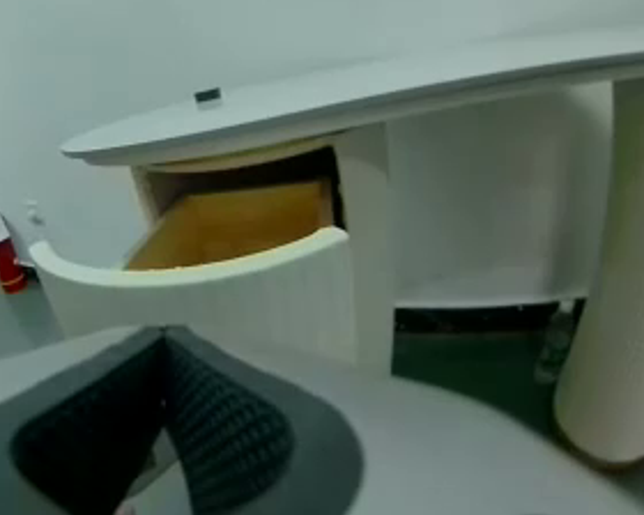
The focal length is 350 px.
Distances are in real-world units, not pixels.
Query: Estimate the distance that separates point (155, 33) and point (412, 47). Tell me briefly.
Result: 67.7 centimeters
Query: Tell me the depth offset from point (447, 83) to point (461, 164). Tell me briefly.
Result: 58.0 centimeters farther.
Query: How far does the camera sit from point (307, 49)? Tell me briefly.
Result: Around 75.4 centimeters.
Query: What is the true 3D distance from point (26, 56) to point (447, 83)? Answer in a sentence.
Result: The distance is about 135.4 centimeters.
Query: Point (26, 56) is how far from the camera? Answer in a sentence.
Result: I'd estimate 77.8 centimeters.
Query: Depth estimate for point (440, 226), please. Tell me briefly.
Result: 94.7 centimeters from the camera.
